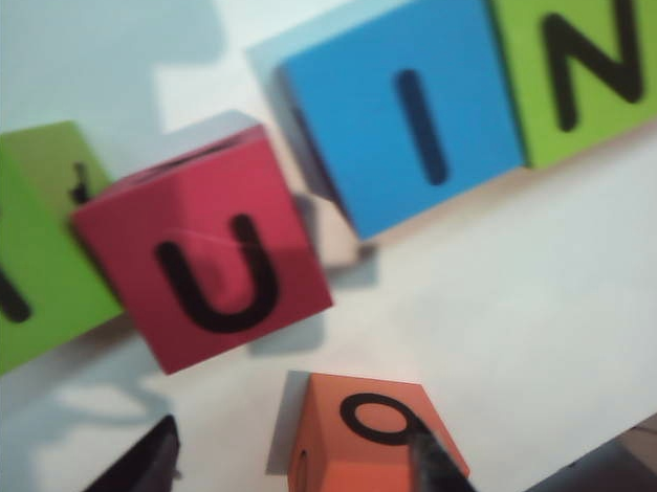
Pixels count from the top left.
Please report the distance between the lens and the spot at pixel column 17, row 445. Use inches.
7.3 inches
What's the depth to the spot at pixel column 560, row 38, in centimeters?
11.8 centimeters
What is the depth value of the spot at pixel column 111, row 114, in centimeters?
15.4 centimeters
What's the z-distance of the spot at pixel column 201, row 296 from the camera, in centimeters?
12.4 centimeters
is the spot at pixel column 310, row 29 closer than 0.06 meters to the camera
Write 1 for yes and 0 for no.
0
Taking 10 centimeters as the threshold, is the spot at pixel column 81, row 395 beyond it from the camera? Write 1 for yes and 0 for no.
1
